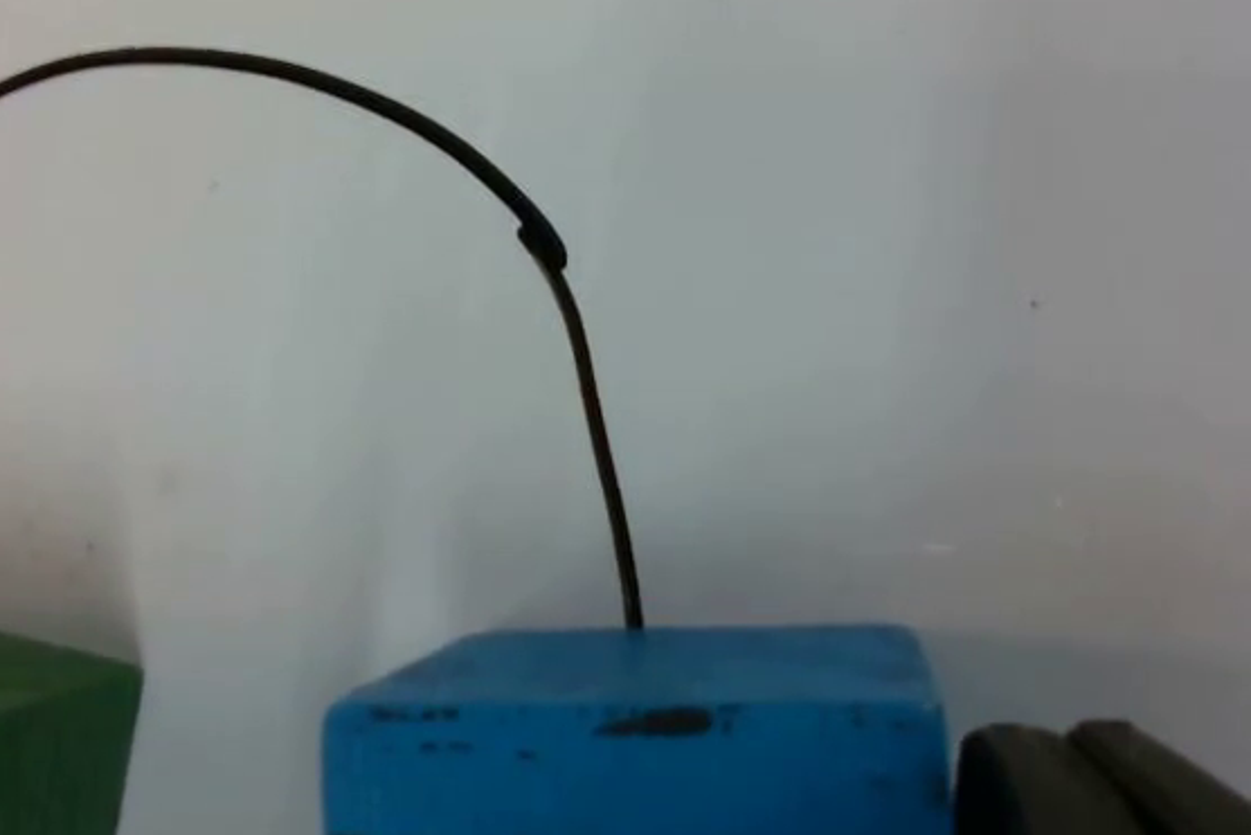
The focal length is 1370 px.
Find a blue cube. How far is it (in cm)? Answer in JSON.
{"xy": [727, 793], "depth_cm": 10.5}
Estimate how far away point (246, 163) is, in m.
0.176
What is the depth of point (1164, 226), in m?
0.149
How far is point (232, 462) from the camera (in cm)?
17.5
